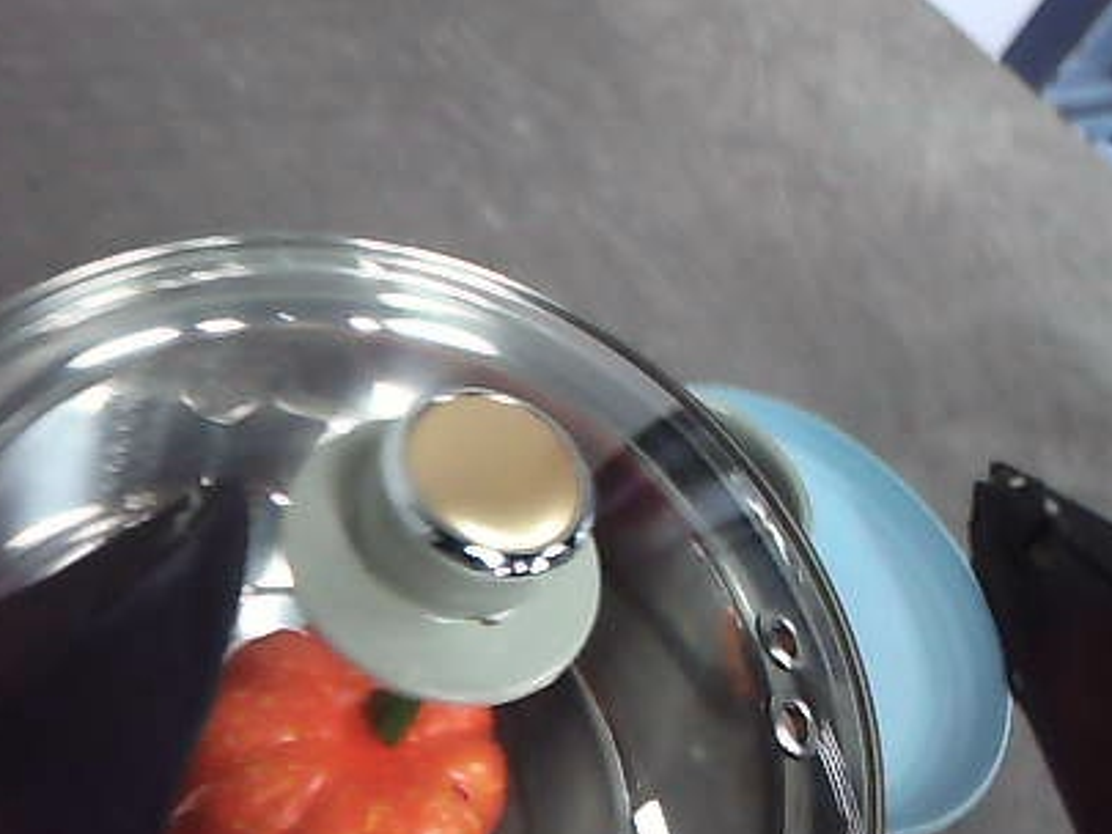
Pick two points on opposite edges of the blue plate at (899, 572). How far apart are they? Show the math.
Actual span ≈ 18.3 cm
Edge pixels: (801, 409), (974, 804)
Apparent span = √((974 − 801)² + (804 − 409)²) = 431 px
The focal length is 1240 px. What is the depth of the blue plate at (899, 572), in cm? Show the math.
Depth = focal length × actual span / apparent span = 1240 × 18.3 / 431 = 52.6 cm
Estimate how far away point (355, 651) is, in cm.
23.8
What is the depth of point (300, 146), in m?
0.60
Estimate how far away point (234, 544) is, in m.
0.12
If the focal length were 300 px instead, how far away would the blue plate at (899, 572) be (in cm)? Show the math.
Depth = focal length × actual span / apparent span = 300 × 18.3 / 431 = 12.7 cm
